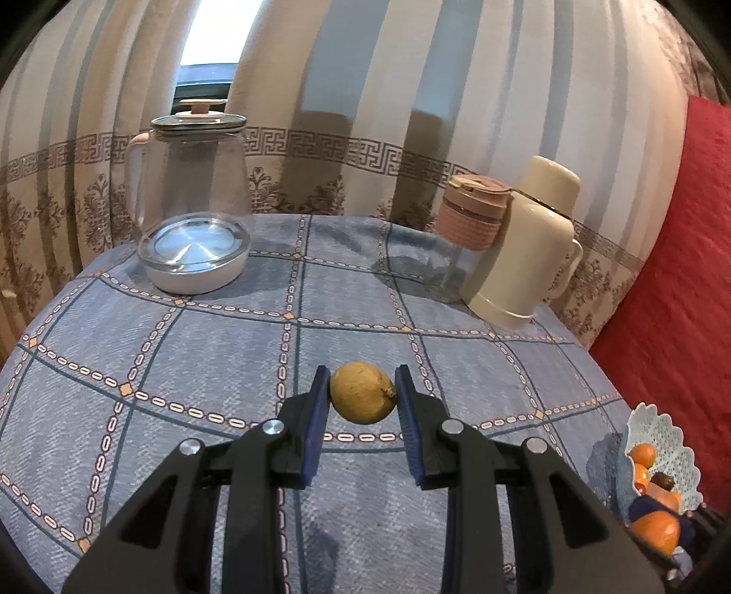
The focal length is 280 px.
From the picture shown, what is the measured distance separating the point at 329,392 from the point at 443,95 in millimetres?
531

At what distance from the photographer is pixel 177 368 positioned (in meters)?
0.187

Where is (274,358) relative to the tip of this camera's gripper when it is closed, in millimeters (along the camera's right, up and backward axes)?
(-75, -14, -99)

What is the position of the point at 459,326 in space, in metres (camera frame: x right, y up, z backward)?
(0.123, -0.031, -0.341)

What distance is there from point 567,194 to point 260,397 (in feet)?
1.365

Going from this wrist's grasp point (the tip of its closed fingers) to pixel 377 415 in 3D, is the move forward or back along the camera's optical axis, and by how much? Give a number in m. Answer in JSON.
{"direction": "back", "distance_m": 0.019}

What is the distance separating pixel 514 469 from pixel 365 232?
1.320 feet

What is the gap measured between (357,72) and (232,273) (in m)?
0.387

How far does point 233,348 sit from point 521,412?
28.2 cm

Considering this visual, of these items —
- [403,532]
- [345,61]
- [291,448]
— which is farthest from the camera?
[345,61]

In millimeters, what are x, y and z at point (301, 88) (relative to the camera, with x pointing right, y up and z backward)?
(-102, 356, -364)

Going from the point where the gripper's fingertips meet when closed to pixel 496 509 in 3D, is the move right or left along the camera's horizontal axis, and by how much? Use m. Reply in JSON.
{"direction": "right", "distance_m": 0.031}

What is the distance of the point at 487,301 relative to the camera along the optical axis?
0.373 m

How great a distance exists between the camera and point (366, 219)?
430 mm

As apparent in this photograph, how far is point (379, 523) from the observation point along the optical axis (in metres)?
0.137

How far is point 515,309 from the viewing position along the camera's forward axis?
358 millimetres

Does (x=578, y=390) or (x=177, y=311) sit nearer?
(x=177, y=311)

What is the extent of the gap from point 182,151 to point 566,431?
0.484 metres

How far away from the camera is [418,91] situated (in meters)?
0.386

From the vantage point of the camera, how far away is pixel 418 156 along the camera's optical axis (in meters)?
0.466

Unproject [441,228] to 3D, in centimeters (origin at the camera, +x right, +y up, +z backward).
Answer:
(10.2, 9.5, -34.4)

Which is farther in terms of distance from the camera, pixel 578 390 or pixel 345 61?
pixel 345 61

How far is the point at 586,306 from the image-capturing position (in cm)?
65.7

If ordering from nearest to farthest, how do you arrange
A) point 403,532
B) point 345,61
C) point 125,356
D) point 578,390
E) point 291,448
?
point 291,448 < point 403,532 < point 125,356 < point 578,390 < point 345,61

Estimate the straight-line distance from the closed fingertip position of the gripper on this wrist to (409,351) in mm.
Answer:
154

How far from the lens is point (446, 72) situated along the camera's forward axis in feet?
1.220
